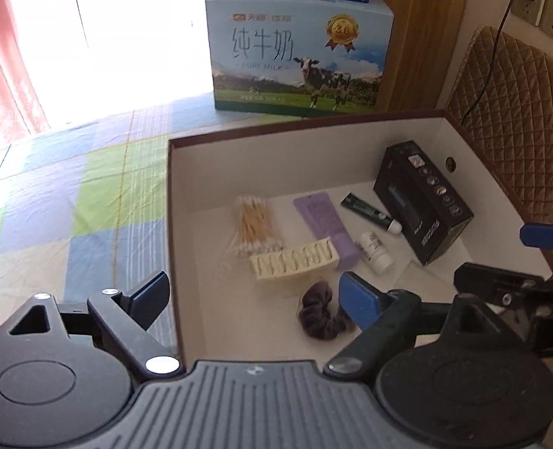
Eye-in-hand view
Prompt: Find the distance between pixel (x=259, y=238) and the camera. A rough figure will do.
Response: 35 cm

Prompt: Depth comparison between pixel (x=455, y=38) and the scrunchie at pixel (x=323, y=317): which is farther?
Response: pixel (x=455, y=38)

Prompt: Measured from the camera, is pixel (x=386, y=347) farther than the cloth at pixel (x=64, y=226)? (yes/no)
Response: no

